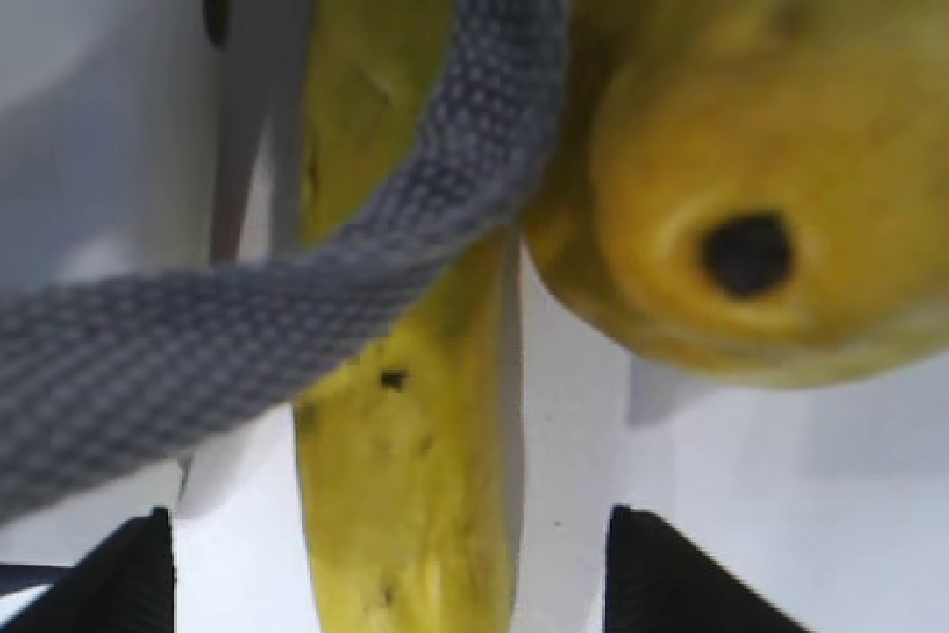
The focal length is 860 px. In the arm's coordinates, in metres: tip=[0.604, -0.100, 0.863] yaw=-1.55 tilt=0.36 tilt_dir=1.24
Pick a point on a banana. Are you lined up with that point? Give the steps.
Banana: at (414, 561)
Going straight down, the gripper lands at: (383, 569)
Offset right in the image ≈ 0.005 m
Offset up in the image ≈ 0.002 m
Image right, in the arm's axes = (cos(yaw), sin(yaw)) = (cos(-1.55), sin(-1.55)) = (0.021, -1.000)
Image up, in the arm's axes = (-sin(yaw), cos(yaw)) = (1.000, 0.021)
Move = offset right * image right + offset up * image up = 0.005 * (0.021, -1.000) + 0.002 * (1.000, 0.021) = (0.002, -0.005) m
Target = tip + move = (0.604, -0.100) + (0.002, -0.005) = (0.606, -0.105) m
Distance to move = sqrt(0.002^2 + (-0.005)^2) = 0.005 m
Lined up (within 0.02 m)? 0.005 < 0.02, so yes
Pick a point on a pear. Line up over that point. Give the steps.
Pear: at (756, 211)
Going straight down, the gripper lands at: (383, 569)
Offset right in the image ≈ 0.041 m
Offset up in the image ≈ 0.054 m
Image right, in the arm's axes = (cos(yaw), sin(yaw)) = (cos(-1.55), sin(-1.55)) = (0.021, -1.000)
Image up, in the arm's axes = (-sin(yaw), cos(yaw)) = (1.000, 0.021)
Move = offset right * image right + offset up * image up = 0.041 * (0.021, -1.000) + 0.054 * (1.000, 0.021) = (0.055, -0.040) m
Target = tip + move = (0.604, -0.100) + (0.055, -0.040) = (0.659, -0.140) m
Distance to move = sqrt(0.055^2 + (-0.040)^2) = 0.068 m
Lined up to begin with (within 0.02 m)? 0.068 >= 0.02, so no
